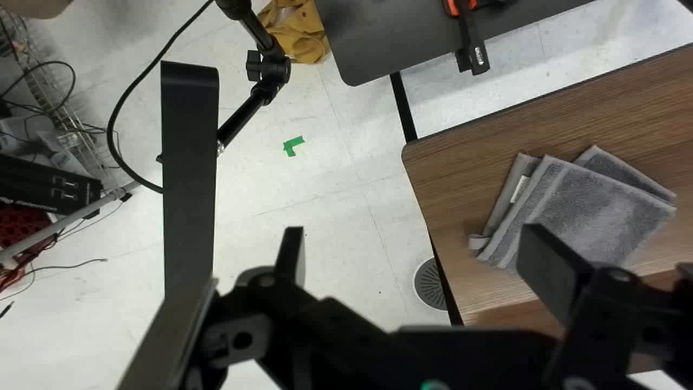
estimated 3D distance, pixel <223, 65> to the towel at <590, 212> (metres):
1.17
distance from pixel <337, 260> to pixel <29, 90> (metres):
1.30
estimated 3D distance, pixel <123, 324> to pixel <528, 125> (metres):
1.98
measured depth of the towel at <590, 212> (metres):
0.52
